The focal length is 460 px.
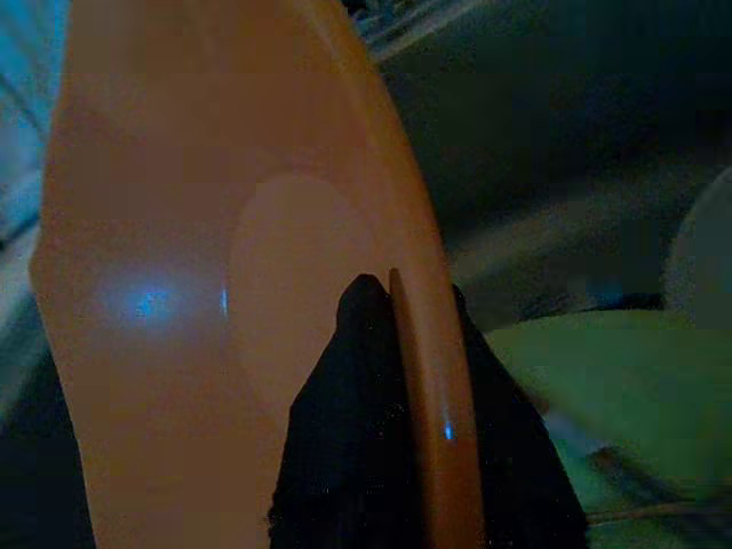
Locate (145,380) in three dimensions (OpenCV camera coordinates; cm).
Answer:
(-8.5, 4.4, 18.0)

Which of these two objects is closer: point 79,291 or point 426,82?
point 79,291

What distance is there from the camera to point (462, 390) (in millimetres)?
60

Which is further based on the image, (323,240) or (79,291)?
(79,291)

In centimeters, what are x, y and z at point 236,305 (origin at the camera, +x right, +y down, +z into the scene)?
(-4.6, 1.4, 16.7)

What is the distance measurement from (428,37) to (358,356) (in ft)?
0.816

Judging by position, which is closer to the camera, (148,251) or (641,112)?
(148,251)

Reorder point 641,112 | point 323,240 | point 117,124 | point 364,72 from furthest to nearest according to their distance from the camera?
point 641,112 → point 117,124 → point 323,240 → point 364,72

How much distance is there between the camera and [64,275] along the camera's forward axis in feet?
0.598

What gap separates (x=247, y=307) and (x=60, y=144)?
0.090 metres

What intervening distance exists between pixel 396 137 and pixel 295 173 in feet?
0.214

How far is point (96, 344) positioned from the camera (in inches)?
7.24

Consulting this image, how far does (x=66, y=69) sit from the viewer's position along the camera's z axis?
146 mm

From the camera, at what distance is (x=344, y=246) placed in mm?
113

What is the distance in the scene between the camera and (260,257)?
0.486 feet

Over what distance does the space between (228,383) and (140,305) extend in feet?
0.154

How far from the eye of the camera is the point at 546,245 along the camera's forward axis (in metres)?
0.313

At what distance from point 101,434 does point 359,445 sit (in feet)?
0.548

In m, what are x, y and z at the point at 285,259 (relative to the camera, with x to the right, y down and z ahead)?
(-0.023, -0.002, 0.136)

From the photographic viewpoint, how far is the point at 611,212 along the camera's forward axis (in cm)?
29.8

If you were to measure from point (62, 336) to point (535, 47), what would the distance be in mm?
282

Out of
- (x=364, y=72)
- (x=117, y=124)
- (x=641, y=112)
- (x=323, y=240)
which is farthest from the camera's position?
(x=641, y=112)

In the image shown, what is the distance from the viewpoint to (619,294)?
271mm
